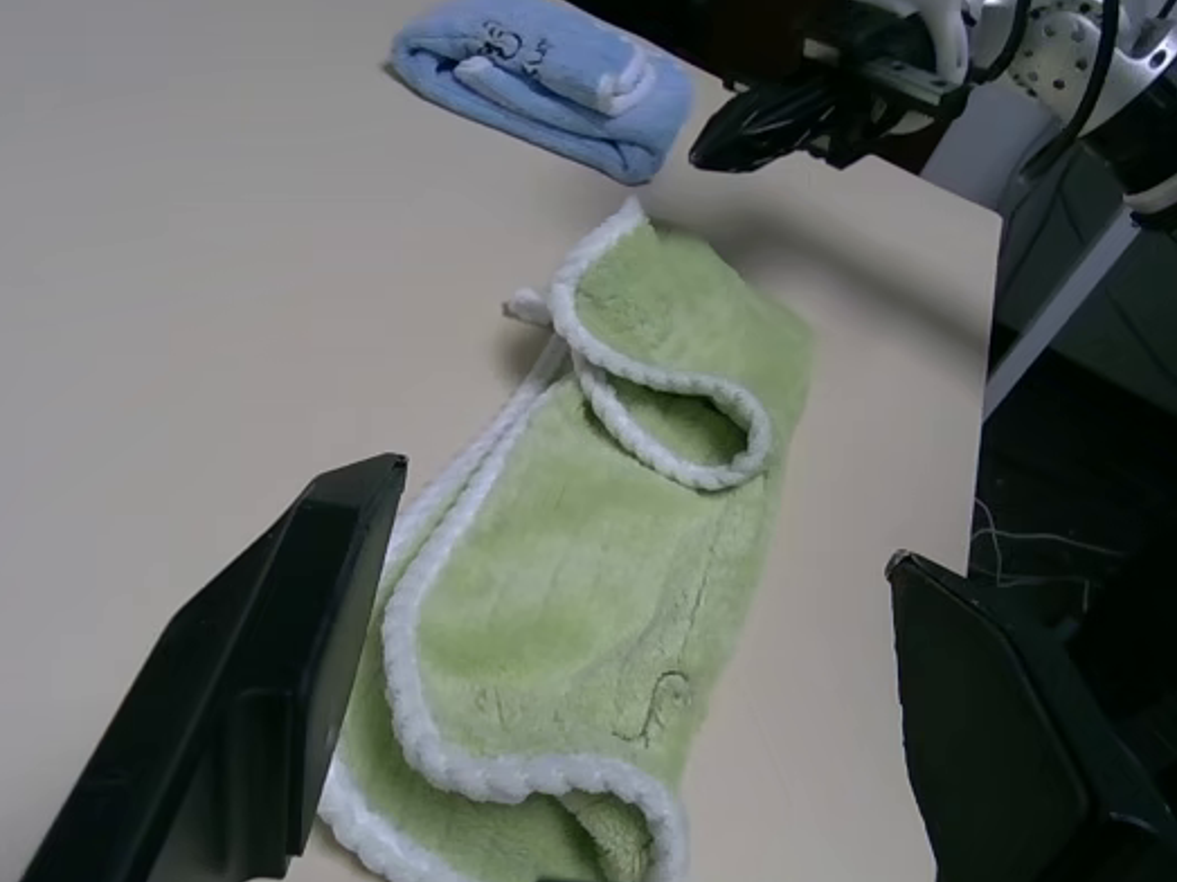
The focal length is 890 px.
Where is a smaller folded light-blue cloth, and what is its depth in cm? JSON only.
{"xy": [538, 79], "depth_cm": 49.8}
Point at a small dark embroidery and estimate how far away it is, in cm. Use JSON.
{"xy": [658, 707], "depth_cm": 24.2}
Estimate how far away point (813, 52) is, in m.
0.378
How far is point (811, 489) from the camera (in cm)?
36.9
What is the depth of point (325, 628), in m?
0.084
